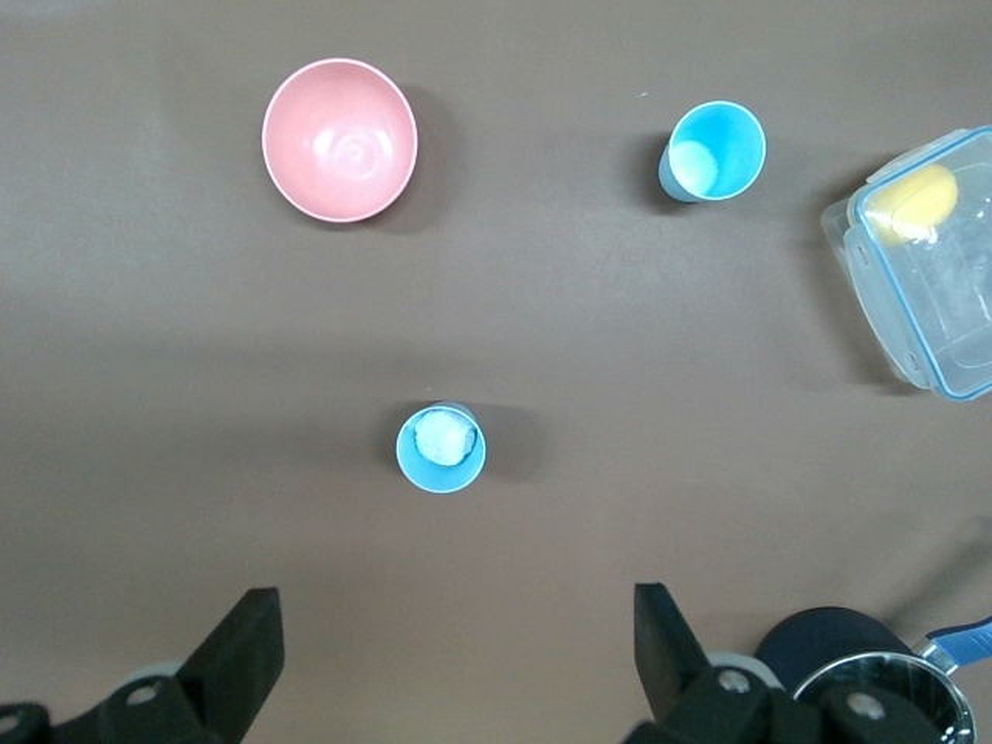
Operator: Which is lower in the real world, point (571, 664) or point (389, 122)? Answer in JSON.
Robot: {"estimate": "point (571, 664)"}
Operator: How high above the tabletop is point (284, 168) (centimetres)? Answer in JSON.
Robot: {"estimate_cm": 3.6}
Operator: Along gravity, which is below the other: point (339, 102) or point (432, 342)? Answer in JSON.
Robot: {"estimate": "point (432, 342)"}
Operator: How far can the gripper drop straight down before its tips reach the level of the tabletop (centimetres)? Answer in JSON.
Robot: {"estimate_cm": 42.2}
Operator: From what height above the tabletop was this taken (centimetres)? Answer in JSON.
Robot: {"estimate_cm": 57.6}
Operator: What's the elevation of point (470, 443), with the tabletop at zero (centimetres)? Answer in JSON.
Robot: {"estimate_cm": 2.4}
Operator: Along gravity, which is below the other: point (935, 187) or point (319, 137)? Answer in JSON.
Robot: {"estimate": "point (319, 137)"}
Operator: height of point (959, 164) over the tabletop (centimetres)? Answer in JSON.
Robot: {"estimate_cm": 6.1}
